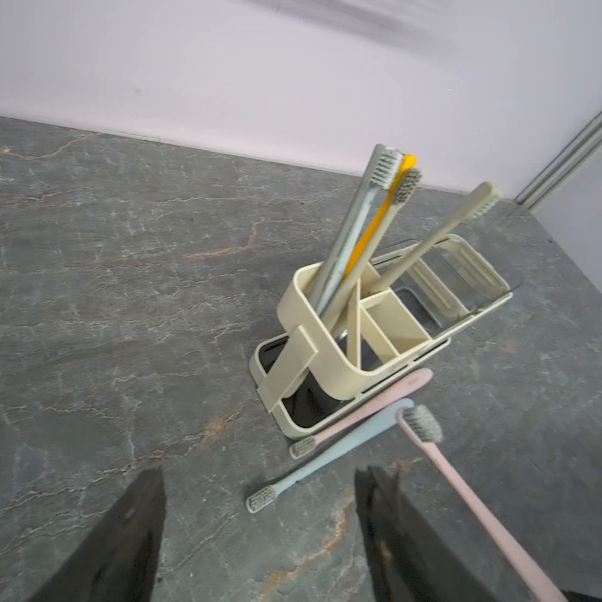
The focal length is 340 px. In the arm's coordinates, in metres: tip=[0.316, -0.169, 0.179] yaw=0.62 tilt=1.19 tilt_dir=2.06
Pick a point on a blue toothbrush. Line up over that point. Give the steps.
Blue toothbrush: at (331, 453)
Where the gripper would land: (179, 553)
Offset right in the picture ≈ 0.115 m
Offset up in the picture ≈ 0.064 m
Picture right, in the arm's axes = (cos(yaw), sin(yaw)) = (cos(0.62), sin(0.62)) = (0.814, 0.581)
Picture up, in the arm's axes = (-sin(yaw), cos(yaw)) = (-0.581, 0.814)
Move = offset right × picture right + offset up × picture up = 0.115 × (0.814, 0.581) + 0.064 × (-0.581, 0.814) = (0.056, 0.119) m
New position = tip + move = (0.316, -0.169) + (0.056, 0.119) = (0.372, -0.050) m
Length of the move = √(0.056² + 0.119²) = 0.132 m
Lined up already (within 0.02 m)? 0.132 ≥ 0.02, so no
